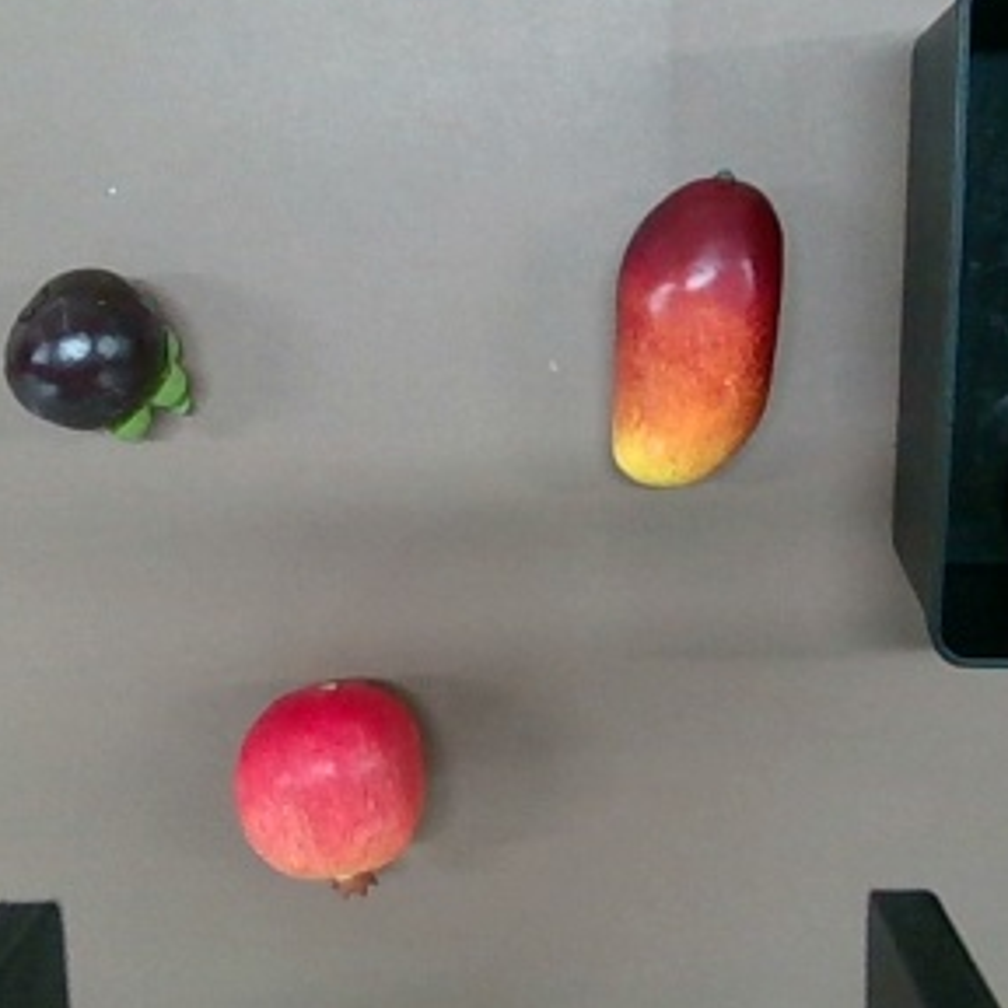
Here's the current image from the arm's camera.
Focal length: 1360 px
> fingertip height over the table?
40 cm
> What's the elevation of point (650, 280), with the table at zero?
5 cm
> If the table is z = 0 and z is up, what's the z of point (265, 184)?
0 cm
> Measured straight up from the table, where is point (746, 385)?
5 cm
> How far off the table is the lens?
55 cm
